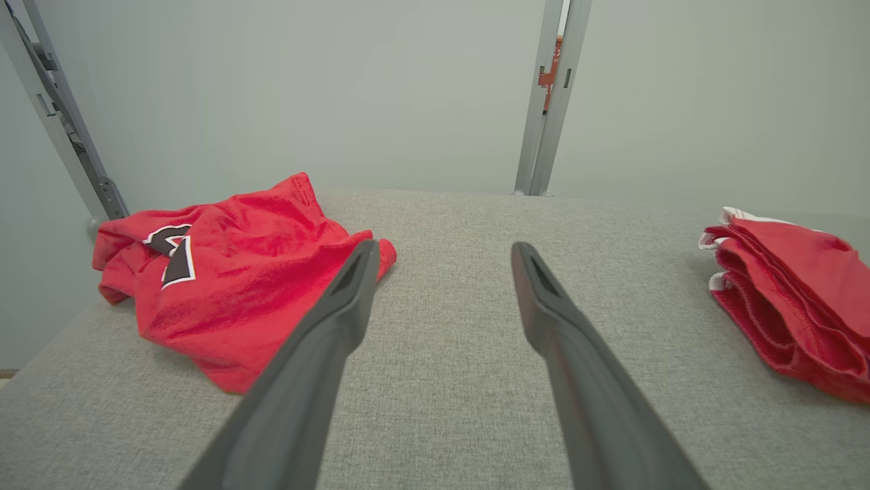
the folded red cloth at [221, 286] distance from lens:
22 centimeters
